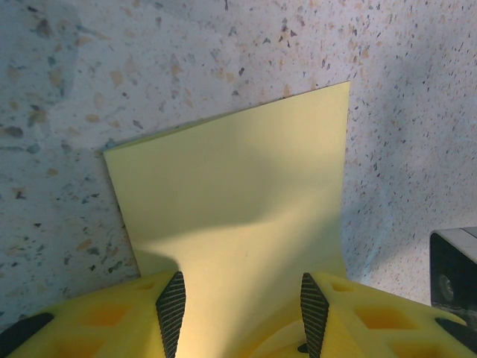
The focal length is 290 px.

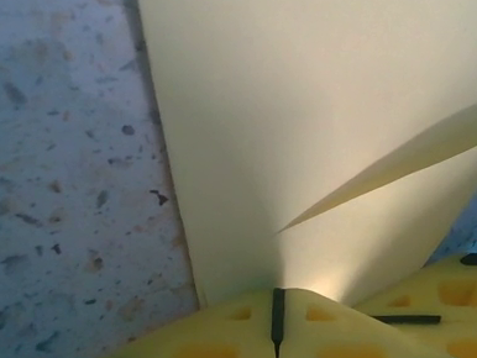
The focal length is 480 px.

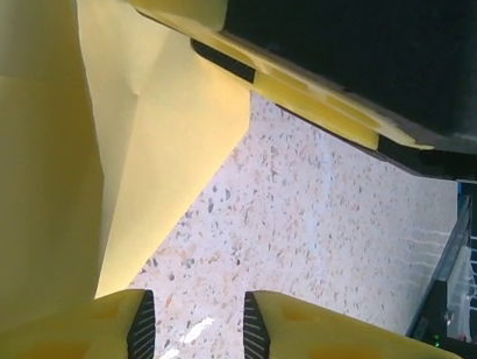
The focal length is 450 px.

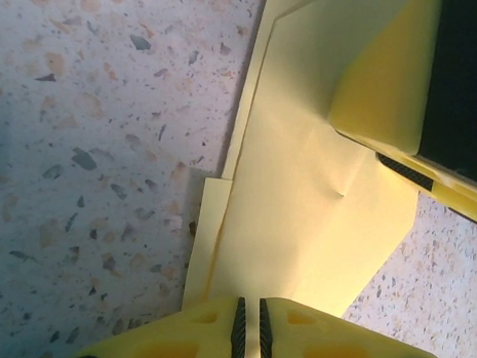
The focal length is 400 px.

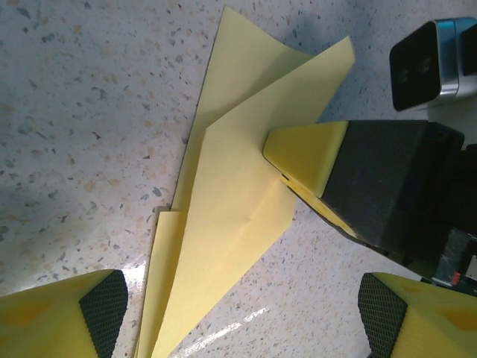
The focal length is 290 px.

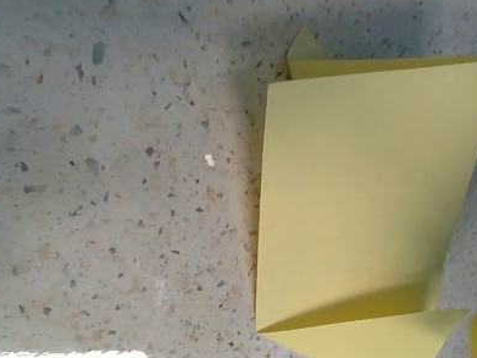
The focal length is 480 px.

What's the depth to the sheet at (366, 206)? It's about 17.6 centimetres away.
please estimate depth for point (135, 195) The depth is 13.5 centimetres.
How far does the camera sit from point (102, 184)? Looks like 12.8 centimetres.
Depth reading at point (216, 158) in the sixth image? The camera is 15.0 centimetres from point (216, 158) in the sixth image.
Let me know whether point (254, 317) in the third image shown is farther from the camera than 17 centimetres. Nope
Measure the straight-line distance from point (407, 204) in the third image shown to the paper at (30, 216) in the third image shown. Just about 32.2 centimetres.
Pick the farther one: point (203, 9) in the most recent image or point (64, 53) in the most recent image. Looks like point (203, 9) in the most recent image.
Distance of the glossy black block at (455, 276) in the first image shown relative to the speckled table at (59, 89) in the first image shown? Somewhere around 13.6 centimetres.
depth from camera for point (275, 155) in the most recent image I'd say 15.1 centimetres.
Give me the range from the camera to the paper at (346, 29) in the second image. Depth: 7.7 centimetres.
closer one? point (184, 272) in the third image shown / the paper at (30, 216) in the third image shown That would be the paper at (30, 216) in the third image shown.
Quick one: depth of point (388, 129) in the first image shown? 14.6 centimetres from the camera.
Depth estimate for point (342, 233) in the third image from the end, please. Its depth is about 12.4 centimetres.
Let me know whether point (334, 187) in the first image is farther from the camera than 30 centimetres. Nope
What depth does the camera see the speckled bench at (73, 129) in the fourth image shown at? About 7.5 centimetres.
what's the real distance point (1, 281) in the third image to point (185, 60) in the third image 7.5 centimetres
